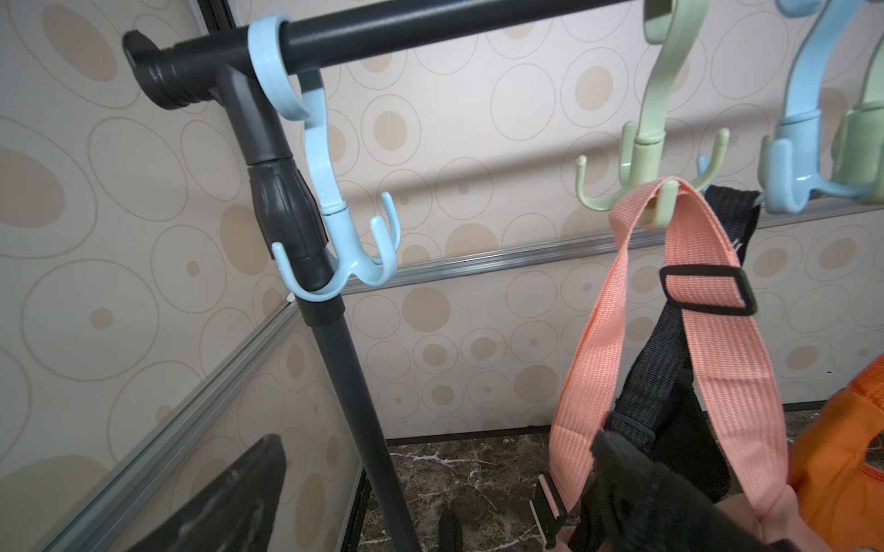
The lateral correction needed for the blue hook @ column 373, row 269 is to the left.
The lateral correction needed for the strap @ column 646, row 395 is to the right.
On the wrist cam picture, the blue hook @ column 373, row 269 is away from where the fingers aim, vertically, by 12 millimetres up.
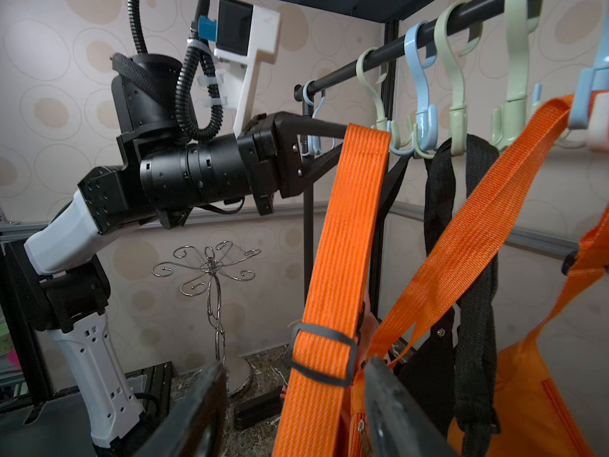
The lateral correction needed for the strap @ column 313, row 405 is to the right.
On the wrist cam picture, the strap @ column 313, row 405 is away from where the fingers aim, vertically, by 81 millimetres down.
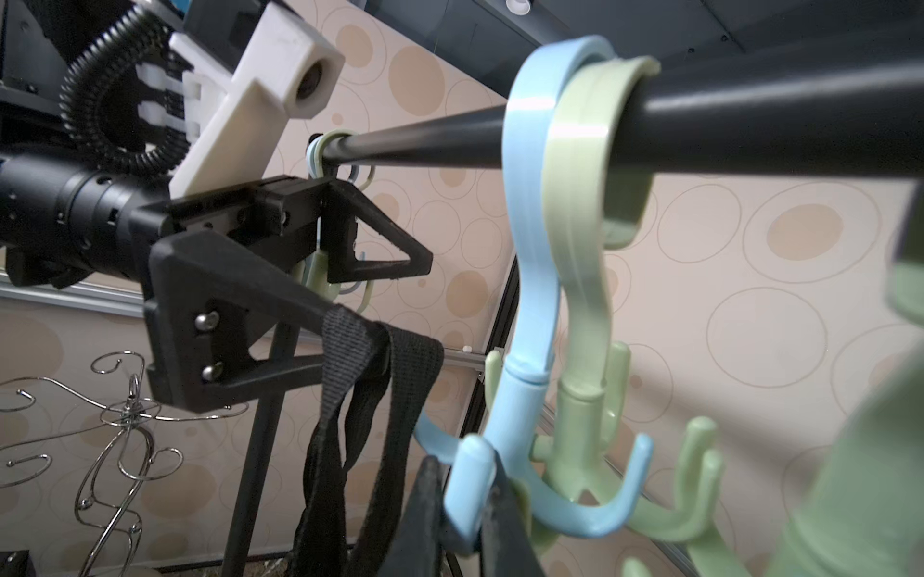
The lateral correction needed for the black strap @ column 344, row 367 is to the left.
On the wrist cam picture, the black strap @ column 344, row 367 is away from where the fingers aim, vertically, by 11 millimetres up.
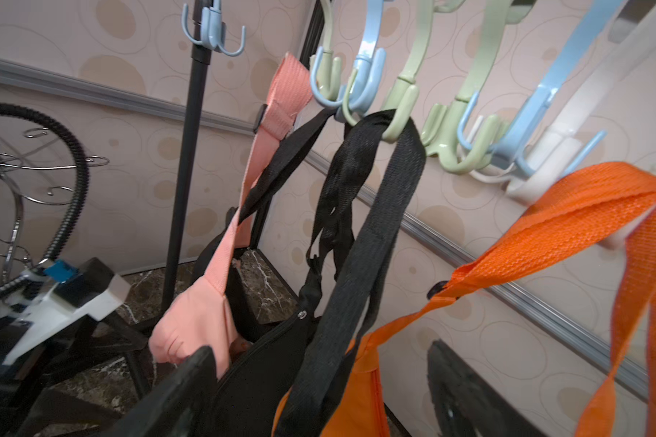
The lateral correction needed for the orange bag @ column 608, row 193 is to the right.
On the wrist cam picture, the orange bag @ column 608, row 193 is away from where the fingers aim, vertically, by 44 millimetres up.
